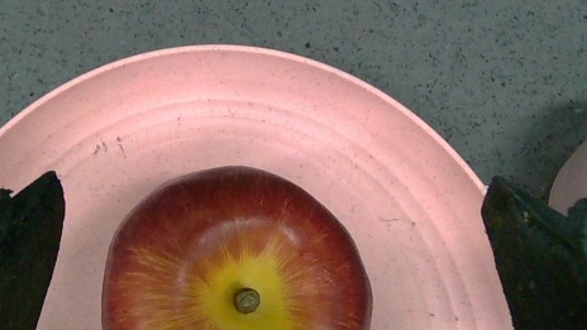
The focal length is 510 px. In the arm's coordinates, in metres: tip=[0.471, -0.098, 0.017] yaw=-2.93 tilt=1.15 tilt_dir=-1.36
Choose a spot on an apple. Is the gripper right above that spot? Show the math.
Apple: at (237, 283)
Where the gripper would land: (261, 248)
Offset right in the image ≈ -0.006 m
Offset up in the image ≈ -0.008 m
Image right, in the arm's axes = (cos(yaw), sin(yaw)) = (cos(-2.93), sin(-2.93)) = (-0.978, -0.210)
Image up, in the arm's axes = (-sin(yaw), cos(yaw)) = (0.210, -0.978)
Move = offset right × image right + offset up × image up = -0.006 × (-0.978, -0.210) + (-0.008) × (0.210, -0.978) = (0.004, 0.009) m
Goal = tip + move = (0.471, -0.098) + (0.004, 0.009) = (0.475, -0.089) m
Length of the move = √(0.004² + 0.009²) = 0.010 m
Lined up (within 0.02 m)? 0.010 < 0.02, so yes
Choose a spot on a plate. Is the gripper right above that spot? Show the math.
Plate: at (146, 119)
Where the gripper would land: (261, 248)
Offset right in the image ≈ -0.041 m
Offset up in the image ≈ 0.073 m
Image right, in the arm's axes = (cos(yaw), sin(yaw)) = (cos(-2.93), sin(-2.93)) = (-0.978, -0.210)
Image up, in the arm's axes = (-sin(yaw), cos(yaw)) = (0.210, -0.978)
Move = offset right × image right + offset up × image up = -0.041 × (-0.978, -0.210) + 0.073 × (0.210, -0.978) = (0.055, -0.063) m
Goal = tip + move = (0.471, -0.098) + (0.055, -0.063) = (0.526, -0.161) m
Length of the move = √(0.055² + (-0.063)²) = 0.084 m
Lined up (within 0.02 m)? 0.084 ≥ 0.02, so no
